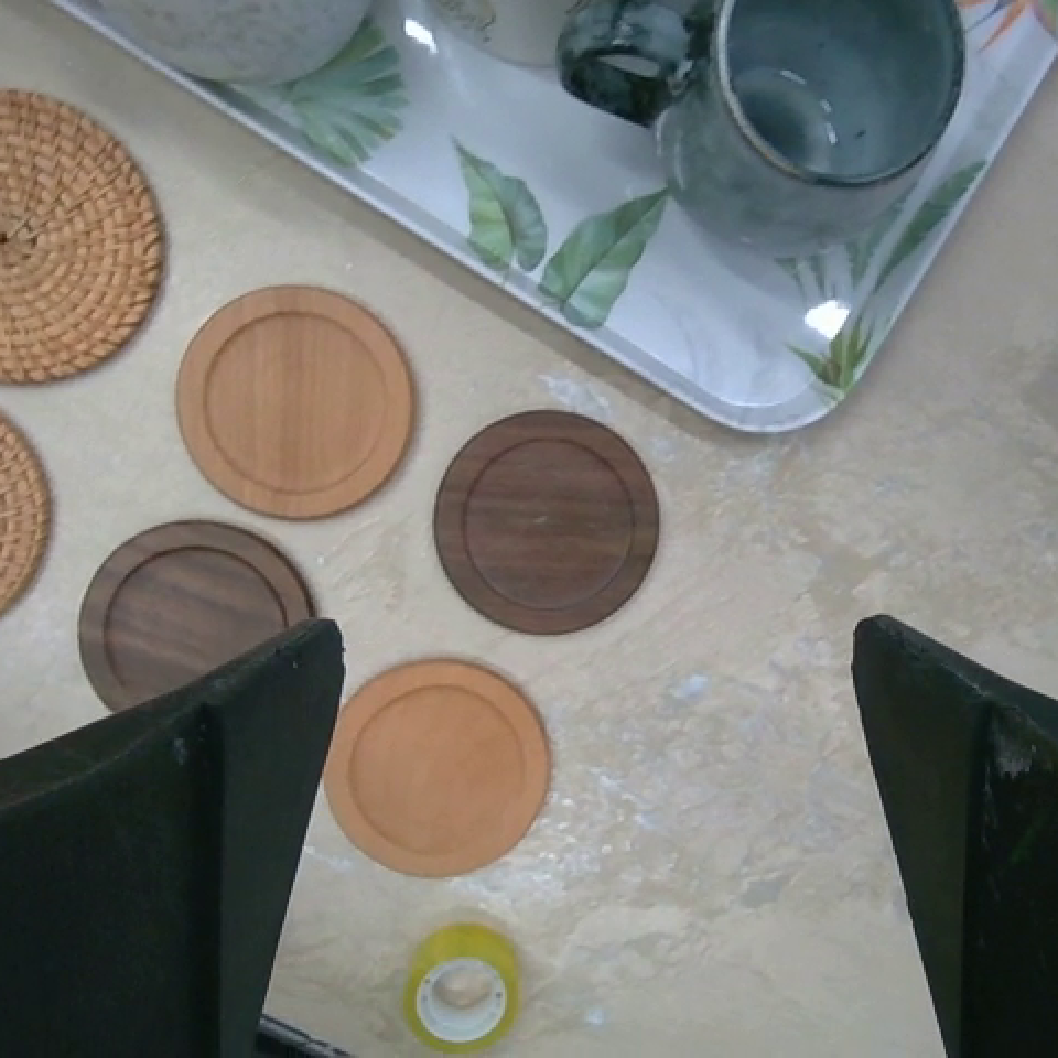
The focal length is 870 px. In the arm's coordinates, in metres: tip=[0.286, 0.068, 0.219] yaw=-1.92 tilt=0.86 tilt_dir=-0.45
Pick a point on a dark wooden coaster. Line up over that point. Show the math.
Dark wooden coaster: at (547, 505)
Where the gripper would land: (545, 560)
Error right in the picture ≈ 0.001 m
Error up in the picture ≈ 0.022 m
Picture right, in the arm's axes = (cos(yaw), sin(yaw)) = (cos(-1.92), sin(-1.92)) = (-0.342, -0.940)
Picture up, in the arm's axes = (-sin(yaw), cos(yaw)) = (0.940, -0.342)
Move = error right × picture right + error up × picture up = 0.001 × (-0.342, -0.940) + 0.022 × (0.940, -0.342) = (0.020, -0.008) m
Target = tip + move = (0.286, 0.068) + (0.020, -0.008) = (0.306, 0.060) m
Distance to move = √(0.020² + (-0.008)²) = 0.022 m
Lined up already (within 0.02 m)? 0.022 ≥ 0.02, so no
